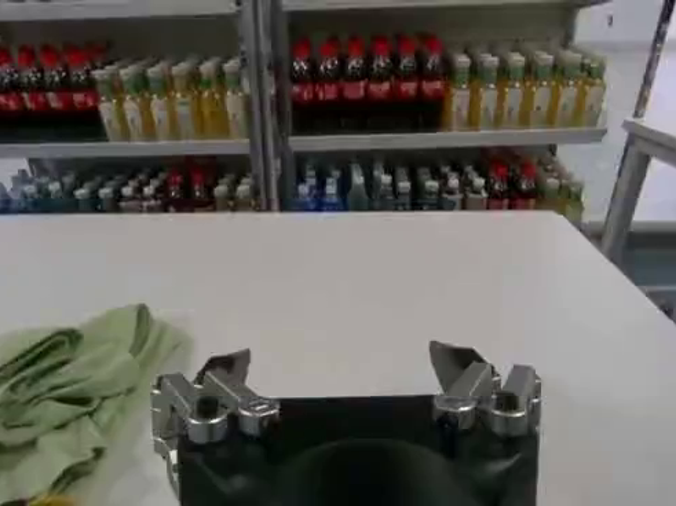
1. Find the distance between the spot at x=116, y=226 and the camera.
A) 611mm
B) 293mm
A)
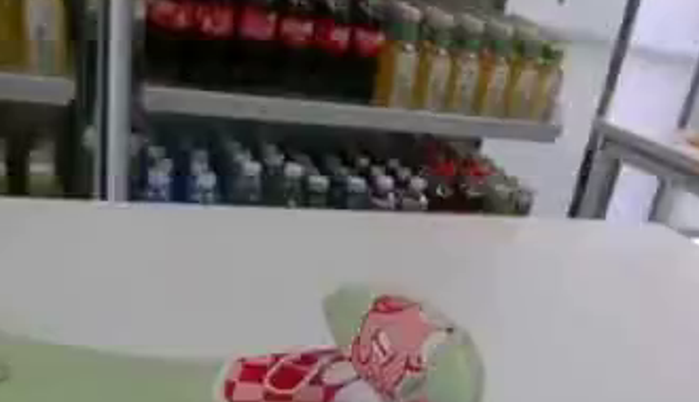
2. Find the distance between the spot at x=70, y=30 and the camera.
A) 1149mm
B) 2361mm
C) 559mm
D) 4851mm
A)
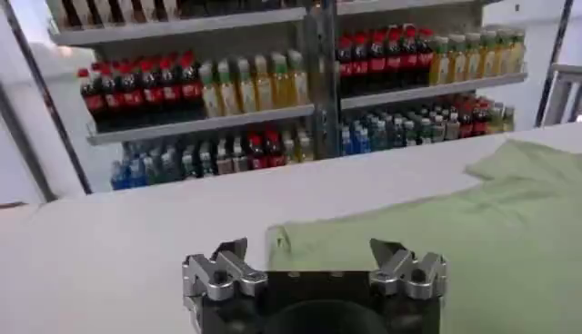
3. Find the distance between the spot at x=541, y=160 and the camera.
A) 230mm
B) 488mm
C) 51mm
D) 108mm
B)
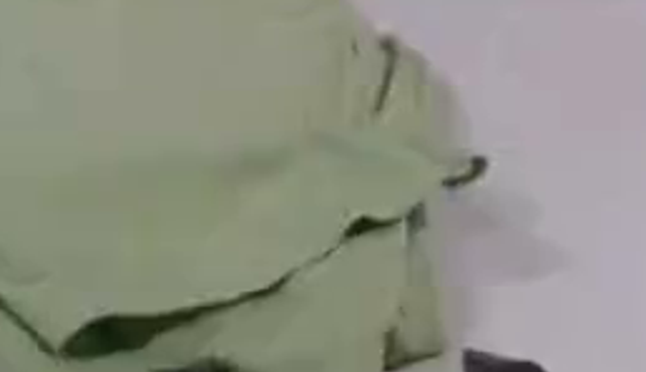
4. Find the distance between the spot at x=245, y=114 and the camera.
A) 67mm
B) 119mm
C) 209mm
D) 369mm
D)
